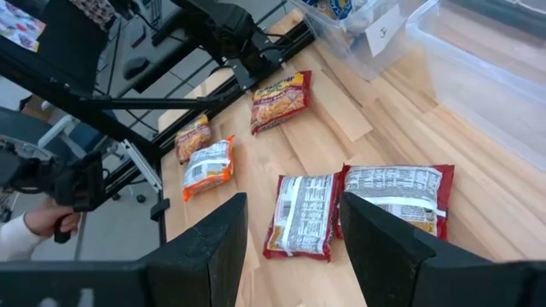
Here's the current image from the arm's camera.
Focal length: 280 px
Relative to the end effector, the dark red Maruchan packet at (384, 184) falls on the right.
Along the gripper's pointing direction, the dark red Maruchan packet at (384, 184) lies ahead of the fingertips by 24.3 centimeters.
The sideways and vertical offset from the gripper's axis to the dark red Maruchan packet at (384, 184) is 14.3 centimeters to the right and 11.3 centimeters down.
